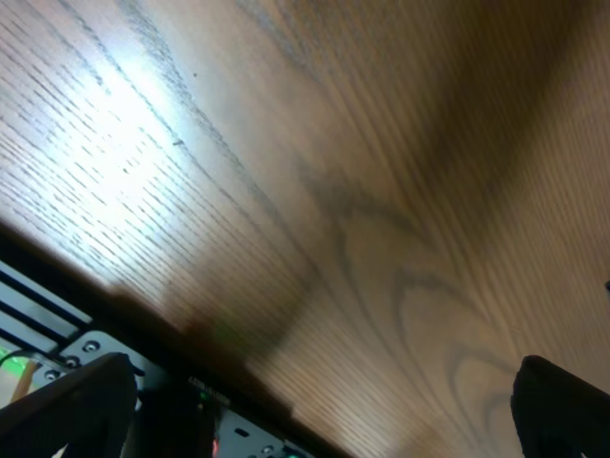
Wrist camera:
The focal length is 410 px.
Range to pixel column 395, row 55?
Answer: 22.9cm.
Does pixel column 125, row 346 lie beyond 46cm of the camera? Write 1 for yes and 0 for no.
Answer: 0
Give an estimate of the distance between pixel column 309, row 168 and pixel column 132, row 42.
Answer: 11.6cm.
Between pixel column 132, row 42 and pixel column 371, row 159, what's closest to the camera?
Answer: Pixel column 132, row 42.
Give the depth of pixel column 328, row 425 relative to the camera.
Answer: 40.5cm.
